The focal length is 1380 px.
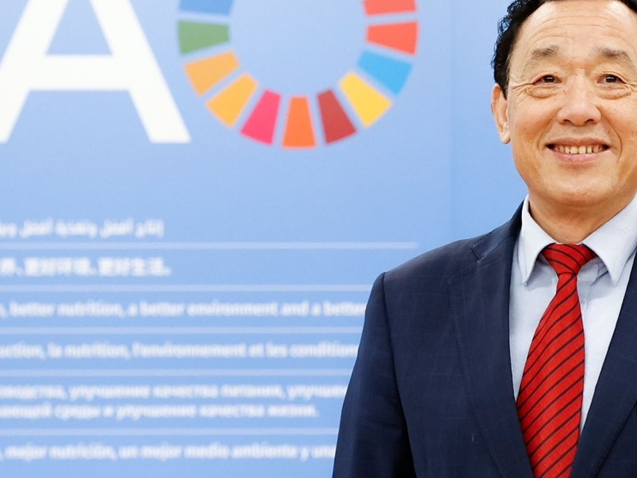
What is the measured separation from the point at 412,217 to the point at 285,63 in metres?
0.49

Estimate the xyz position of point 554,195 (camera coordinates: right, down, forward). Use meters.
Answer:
(0.28, -0.05, 1.74)

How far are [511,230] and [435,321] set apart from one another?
0.54 feet

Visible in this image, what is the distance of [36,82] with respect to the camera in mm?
3334

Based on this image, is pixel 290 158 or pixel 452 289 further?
pixel 290 158

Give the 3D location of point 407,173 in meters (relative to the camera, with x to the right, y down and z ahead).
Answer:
(0.21, -0.16, 3.50)

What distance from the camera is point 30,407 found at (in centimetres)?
329

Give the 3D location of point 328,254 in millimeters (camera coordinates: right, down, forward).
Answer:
(23, 37, 3445)

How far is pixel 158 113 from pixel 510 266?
1.74 metres

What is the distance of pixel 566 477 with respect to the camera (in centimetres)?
166

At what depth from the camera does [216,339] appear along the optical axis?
336cm

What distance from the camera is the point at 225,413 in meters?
3.37

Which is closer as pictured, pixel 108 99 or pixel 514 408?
pixel 514 408

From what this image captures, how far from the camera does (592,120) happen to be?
5.69 ft

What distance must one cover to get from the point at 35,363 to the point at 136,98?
0.69m

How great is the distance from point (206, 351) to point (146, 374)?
0.16 meters

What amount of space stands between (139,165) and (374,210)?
1.94 ft

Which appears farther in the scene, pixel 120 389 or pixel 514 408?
pixel 120 389

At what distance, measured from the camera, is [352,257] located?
11.3 feet

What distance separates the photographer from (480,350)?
5.66ft

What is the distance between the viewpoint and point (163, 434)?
3342 millimetres
